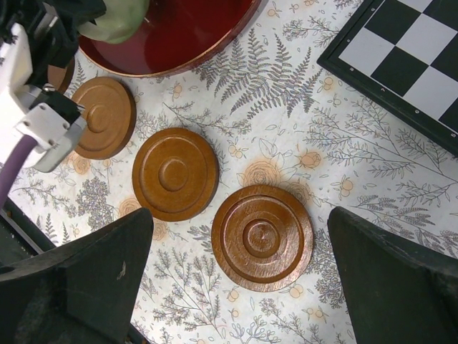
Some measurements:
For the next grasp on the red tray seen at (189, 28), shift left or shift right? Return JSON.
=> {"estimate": "left"}
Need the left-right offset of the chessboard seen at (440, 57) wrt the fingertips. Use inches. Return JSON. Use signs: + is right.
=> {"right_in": 6.9}
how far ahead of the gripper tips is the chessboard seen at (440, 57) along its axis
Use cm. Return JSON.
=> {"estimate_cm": 17.1}
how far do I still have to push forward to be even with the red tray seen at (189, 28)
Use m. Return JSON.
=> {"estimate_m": 0.296}
